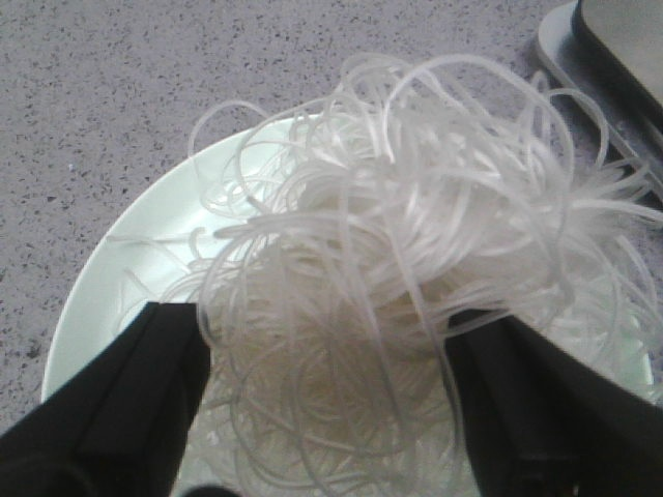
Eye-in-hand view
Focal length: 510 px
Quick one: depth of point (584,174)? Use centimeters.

19.2 cm.

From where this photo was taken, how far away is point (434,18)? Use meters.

0.244 m.

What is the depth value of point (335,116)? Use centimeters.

13.6 cm.

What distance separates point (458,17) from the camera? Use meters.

0.243 m.

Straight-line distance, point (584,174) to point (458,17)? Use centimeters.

10.1 cm.

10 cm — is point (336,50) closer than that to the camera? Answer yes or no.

No.

